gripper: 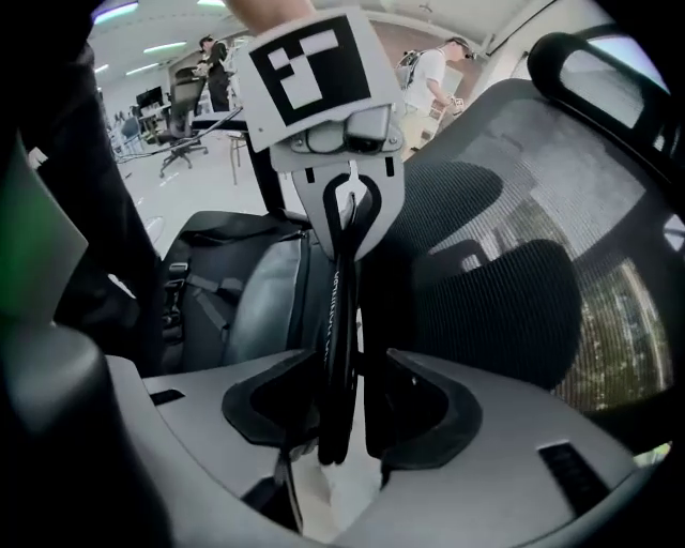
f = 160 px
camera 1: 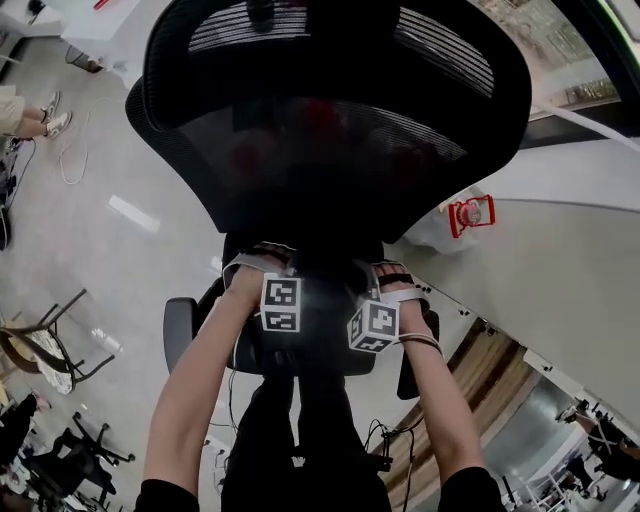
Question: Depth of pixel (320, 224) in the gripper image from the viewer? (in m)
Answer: 0.14 metres

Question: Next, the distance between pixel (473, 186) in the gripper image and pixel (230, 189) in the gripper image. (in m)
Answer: 1.57 metres

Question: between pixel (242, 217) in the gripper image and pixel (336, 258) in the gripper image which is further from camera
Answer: pixel (242, 217) in the gripper image

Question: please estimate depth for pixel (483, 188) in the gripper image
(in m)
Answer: 0.14 metres

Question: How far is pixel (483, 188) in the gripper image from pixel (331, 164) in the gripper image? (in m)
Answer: 0.17 metres

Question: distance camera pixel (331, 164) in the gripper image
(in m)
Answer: 0.11 metres

